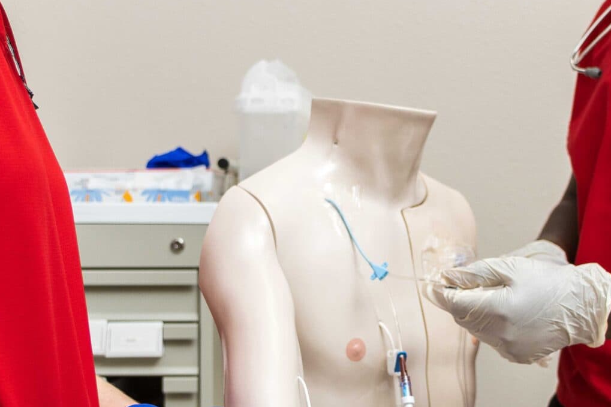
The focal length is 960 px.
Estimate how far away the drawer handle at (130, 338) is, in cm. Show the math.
Edge pixels: (91, 338), (163, 338)
Real size ≈ 14.7 cm
Apparent size = 163 - 91 = 72 px
Depth = focal length × real size / apparent size = 960 × 14.7 / 72 = 196.0 cm
